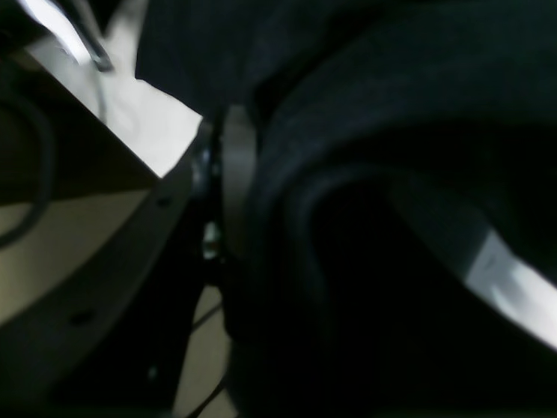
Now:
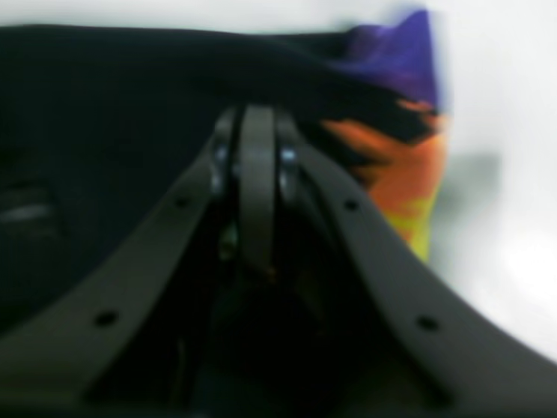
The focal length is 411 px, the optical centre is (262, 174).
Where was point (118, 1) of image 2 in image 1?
out of view
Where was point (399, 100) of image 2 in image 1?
out of view
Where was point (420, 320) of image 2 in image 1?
on the gripper
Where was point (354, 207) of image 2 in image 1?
on the gripper
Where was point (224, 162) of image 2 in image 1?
on the gripper
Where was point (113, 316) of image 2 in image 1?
on the gripper
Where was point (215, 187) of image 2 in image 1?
on the gripper
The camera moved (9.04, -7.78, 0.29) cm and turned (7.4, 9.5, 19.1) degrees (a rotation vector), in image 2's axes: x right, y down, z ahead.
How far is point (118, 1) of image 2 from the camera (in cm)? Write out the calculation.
Same point in image 1: out of view, so can't triangulate
Depth ≈ 19.9 cm
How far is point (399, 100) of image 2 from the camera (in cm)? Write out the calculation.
Same point in image 1: out of view, so can't triangulate
Depth ≈ 14.4 cm
